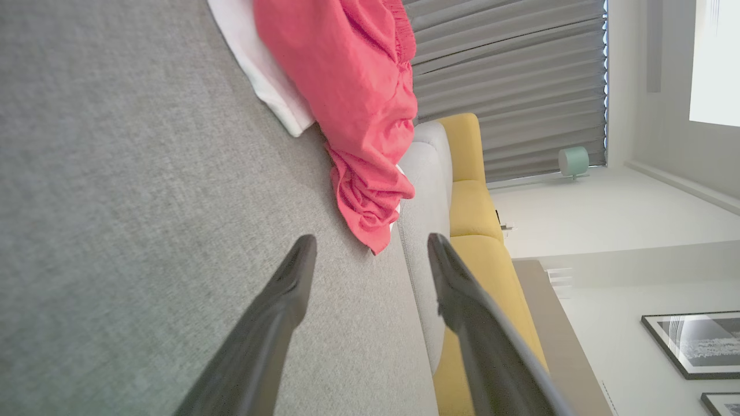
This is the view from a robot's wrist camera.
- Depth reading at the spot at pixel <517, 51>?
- 3.02 meters
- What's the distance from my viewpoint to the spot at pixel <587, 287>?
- 1.89 meters
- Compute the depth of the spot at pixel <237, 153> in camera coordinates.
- 0.14 meters
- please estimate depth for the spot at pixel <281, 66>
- 0.17 meters
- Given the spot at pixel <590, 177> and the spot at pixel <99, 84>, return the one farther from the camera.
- the spot at pixel <590, 177>
